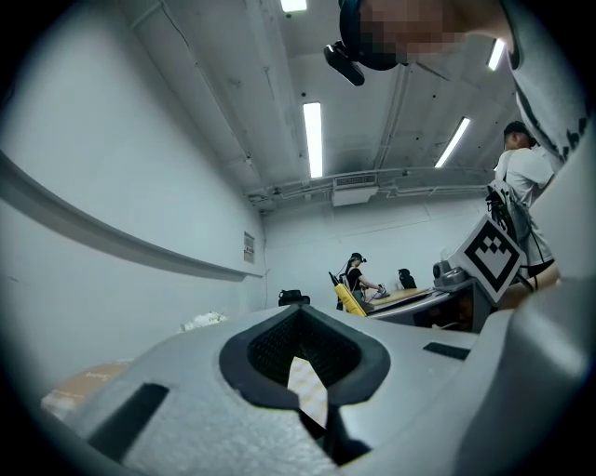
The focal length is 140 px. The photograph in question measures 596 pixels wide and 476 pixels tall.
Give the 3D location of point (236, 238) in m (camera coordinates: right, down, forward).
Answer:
(-0.991, 0.040, 2.148)

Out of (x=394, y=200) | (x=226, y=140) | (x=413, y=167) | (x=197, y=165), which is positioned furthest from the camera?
(x=394, y=200)

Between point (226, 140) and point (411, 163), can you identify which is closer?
point (226, 140)

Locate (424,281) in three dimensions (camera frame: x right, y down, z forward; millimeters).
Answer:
(2787, 1002, 2402)

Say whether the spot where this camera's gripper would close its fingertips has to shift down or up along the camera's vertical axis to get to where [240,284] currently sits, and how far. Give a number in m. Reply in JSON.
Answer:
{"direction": "down", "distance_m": 0.771}

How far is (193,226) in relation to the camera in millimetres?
1298

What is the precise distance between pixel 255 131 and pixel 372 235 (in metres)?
3.05

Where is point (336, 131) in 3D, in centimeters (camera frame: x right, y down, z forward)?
(66.5, -179.6, 203.5)

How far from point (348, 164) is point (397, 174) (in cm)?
136.5

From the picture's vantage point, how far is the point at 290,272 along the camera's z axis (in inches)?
117.14

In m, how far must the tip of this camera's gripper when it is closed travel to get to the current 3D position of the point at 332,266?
2.94

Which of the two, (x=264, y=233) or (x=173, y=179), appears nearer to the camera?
(x=173, y=179)

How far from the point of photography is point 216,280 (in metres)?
1.69

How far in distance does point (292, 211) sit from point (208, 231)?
2234 mm

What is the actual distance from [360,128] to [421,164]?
94.32 inches

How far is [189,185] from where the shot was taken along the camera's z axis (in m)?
1.28

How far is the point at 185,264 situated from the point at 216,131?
177.1cm

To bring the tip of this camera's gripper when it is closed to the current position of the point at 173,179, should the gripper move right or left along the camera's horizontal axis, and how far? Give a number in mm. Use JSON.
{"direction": "left", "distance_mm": 1224}

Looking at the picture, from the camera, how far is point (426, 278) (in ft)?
7.91

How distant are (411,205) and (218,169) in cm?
433.8

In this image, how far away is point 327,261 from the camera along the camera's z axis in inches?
115.78

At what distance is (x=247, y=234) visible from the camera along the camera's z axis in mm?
2571

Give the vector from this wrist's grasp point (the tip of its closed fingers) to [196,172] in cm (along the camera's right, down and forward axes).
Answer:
(-122.8, -81.9, 127.6)

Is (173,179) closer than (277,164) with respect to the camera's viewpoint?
Yes

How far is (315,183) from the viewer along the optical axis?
2.98m

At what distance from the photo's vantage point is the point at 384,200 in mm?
3216

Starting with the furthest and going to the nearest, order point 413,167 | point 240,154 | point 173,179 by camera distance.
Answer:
point 413,167 > point 240,154 > point 173,179
